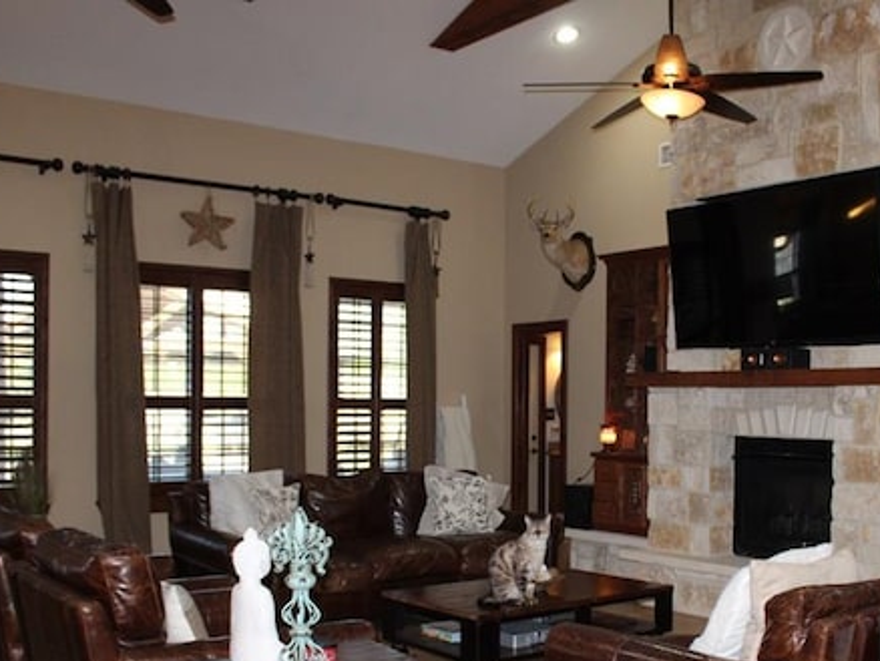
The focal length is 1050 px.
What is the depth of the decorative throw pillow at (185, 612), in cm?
377.4
